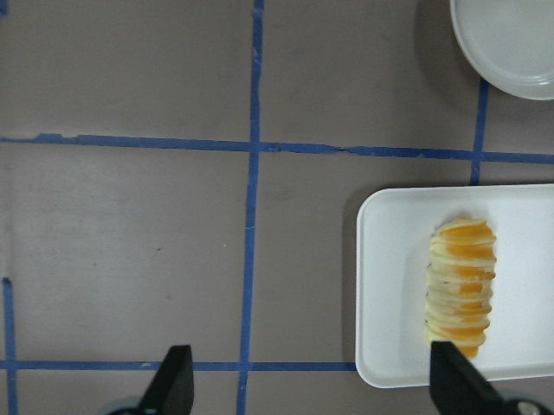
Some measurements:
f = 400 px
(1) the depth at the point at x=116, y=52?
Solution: 388 millimetres
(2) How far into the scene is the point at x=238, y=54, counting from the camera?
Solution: 396 millimetres
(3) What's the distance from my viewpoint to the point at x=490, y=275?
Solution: 405 millimetres
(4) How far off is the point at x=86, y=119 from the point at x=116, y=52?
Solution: 71 millimetres
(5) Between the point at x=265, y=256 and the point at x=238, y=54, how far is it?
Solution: 205 millimetres
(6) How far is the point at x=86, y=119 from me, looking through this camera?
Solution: 394 millimetres
